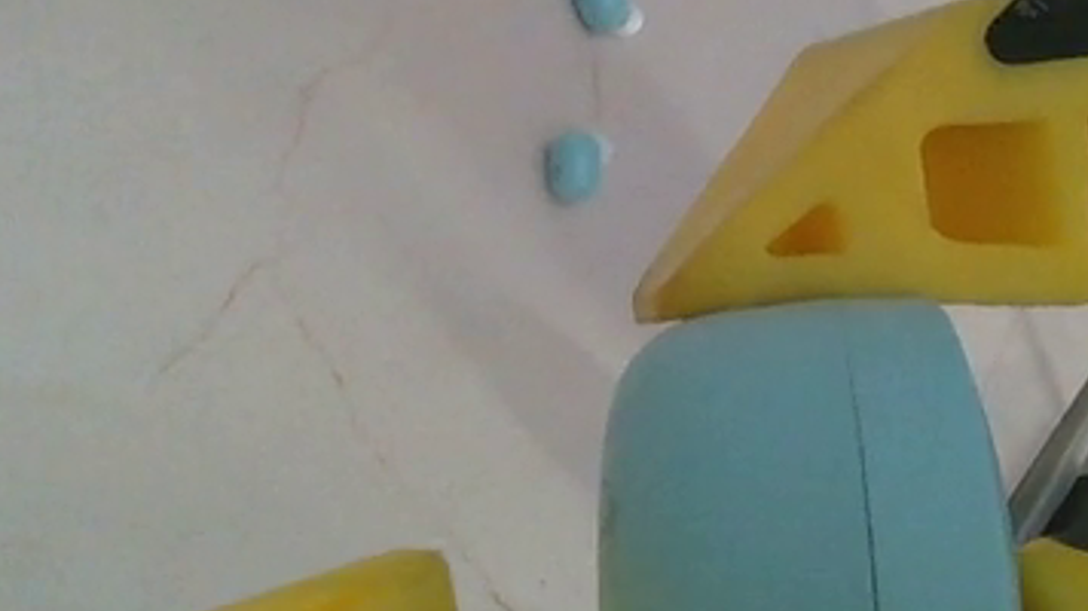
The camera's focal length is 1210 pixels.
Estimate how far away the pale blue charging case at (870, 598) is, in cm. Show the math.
Physical span ~ 2.7 cm
Edge pixels: (600, 598), (1019, 598)
Span in the image = 1019 - 600 = 419 px
Distance from the camera = focal length * physical span / span in the image = 1210 * 2.7 / 419 = 7.8 cm
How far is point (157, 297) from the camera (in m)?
0.275
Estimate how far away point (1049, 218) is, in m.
0.099
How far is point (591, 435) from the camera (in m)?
0.354
